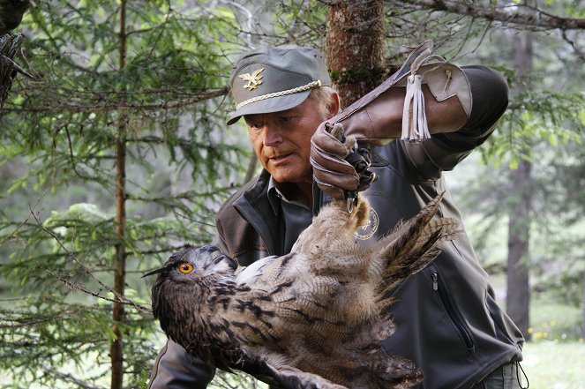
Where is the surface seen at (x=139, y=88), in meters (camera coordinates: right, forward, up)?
(-1.17, 4.96, 0.81)

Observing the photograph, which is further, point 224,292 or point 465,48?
point 465,48

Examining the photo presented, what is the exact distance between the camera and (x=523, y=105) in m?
5.66

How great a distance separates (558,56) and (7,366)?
39.4ft

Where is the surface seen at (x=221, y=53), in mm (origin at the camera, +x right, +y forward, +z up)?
(-665, 6035, 1313)

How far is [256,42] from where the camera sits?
5215 millimetres

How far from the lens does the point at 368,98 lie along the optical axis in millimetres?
2400

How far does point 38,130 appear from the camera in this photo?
5195mm

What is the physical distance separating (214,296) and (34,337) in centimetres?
305

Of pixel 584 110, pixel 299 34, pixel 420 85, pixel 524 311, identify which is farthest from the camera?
pixel 524 311

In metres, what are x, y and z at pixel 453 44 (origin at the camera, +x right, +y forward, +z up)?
(1.33, 5.34, 1.23)

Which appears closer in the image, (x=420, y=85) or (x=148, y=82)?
(x=420, y=85)

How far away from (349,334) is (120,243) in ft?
11.2

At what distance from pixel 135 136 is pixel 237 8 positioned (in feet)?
4.46

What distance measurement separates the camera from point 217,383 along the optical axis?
4574 millimetres

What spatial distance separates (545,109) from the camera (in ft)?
18.9

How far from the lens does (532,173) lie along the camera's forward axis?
1825 centimetres

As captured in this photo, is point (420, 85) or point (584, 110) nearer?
point (420, 85)

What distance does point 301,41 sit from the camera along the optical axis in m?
4.75

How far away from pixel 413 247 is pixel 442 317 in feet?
2.50

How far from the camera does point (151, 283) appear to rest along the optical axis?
254 inches

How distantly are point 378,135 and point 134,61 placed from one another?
3.63m

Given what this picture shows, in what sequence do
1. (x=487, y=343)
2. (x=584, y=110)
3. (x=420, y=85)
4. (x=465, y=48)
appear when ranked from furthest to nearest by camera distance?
(x=465, y=48) → (x=584, y=110) → (x=487, y=343) → (x=420, y=85)
